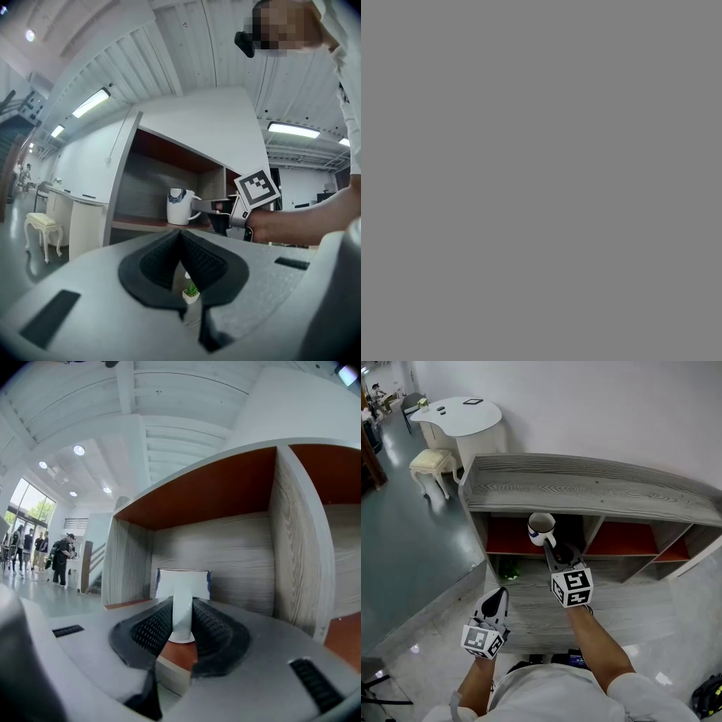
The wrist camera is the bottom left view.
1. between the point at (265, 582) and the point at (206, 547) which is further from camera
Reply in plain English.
The more distant is the point at (206, 547).
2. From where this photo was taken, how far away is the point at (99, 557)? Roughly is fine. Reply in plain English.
Close to 2636 millimetres.
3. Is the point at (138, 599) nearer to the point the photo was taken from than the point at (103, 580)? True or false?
False.
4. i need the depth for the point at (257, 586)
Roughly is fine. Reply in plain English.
149 millimetres or so.
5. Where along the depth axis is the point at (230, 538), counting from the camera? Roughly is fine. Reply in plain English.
195 millimetres from the camera.
